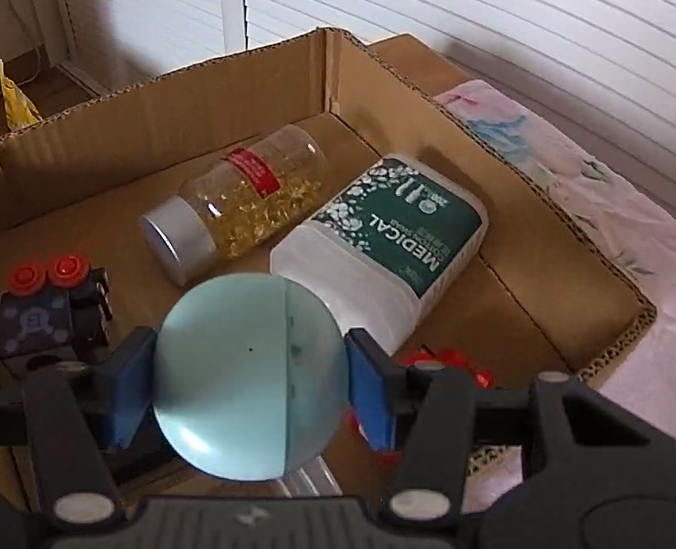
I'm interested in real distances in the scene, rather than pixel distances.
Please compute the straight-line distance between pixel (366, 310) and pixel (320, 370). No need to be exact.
Approx. 4 inches

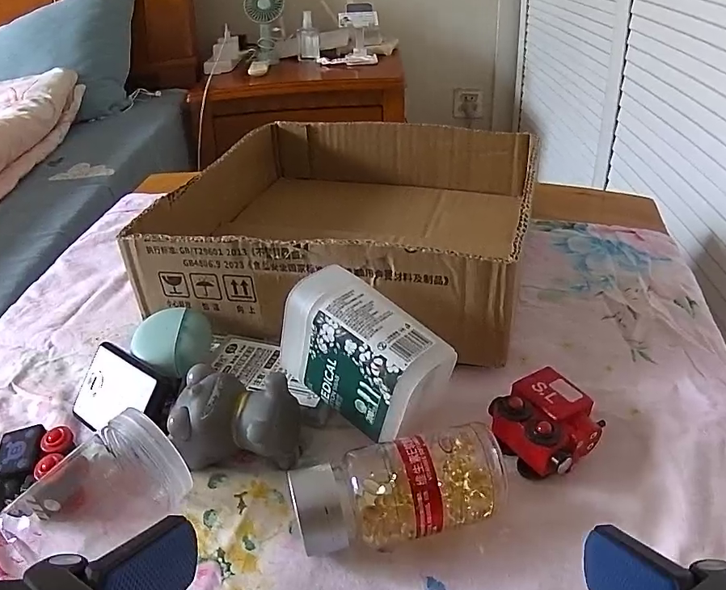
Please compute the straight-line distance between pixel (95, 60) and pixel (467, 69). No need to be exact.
Approx. 39 inches

